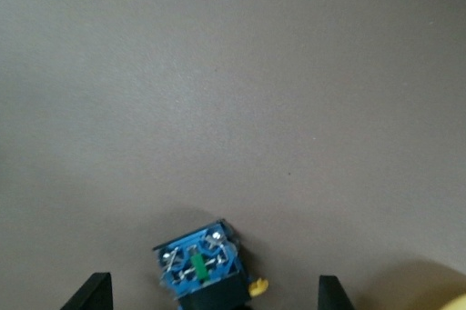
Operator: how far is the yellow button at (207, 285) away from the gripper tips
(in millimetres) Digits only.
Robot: 12
